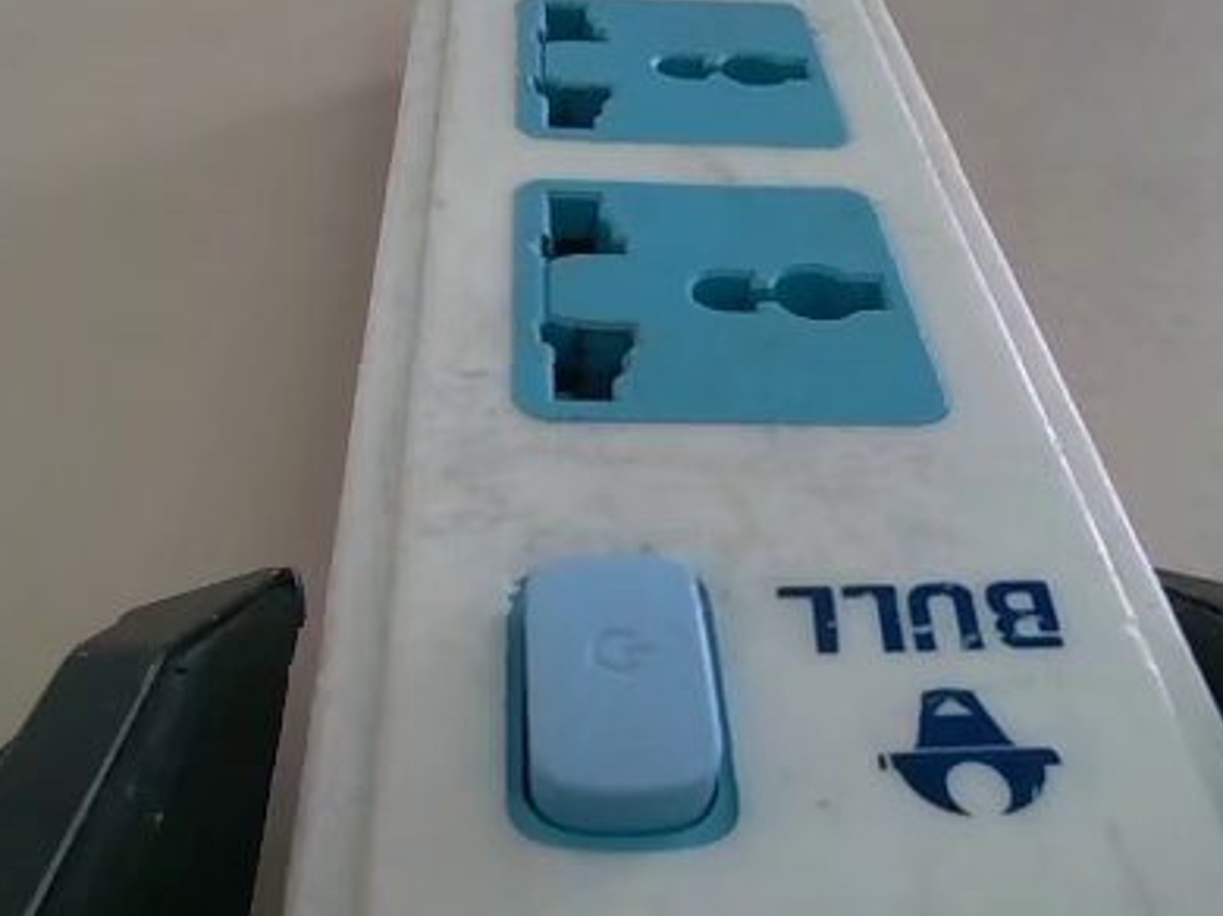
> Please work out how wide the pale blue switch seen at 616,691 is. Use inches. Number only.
0.5
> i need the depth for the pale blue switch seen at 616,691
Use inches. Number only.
2.7
